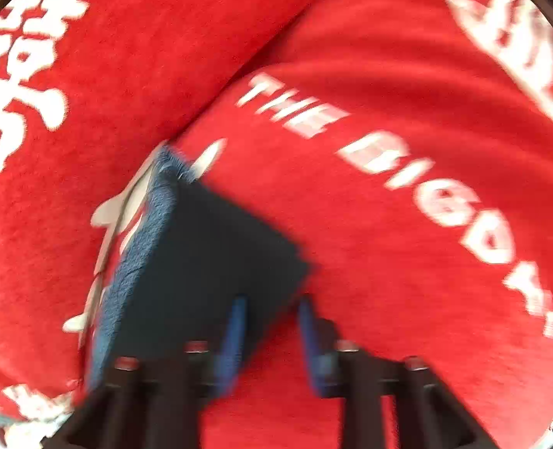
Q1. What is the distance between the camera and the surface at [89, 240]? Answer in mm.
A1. around 197 millimeters

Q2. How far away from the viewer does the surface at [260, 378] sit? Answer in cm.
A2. around 12.6 centimeters

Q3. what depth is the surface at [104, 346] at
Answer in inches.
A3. around 8.1 inches

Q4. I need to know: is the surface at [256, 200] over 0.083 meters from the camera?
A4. yes

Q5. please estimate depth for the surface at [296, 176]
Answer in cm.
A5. around 14.8 centimeters

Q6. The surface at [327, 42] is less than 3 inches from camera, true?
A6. no

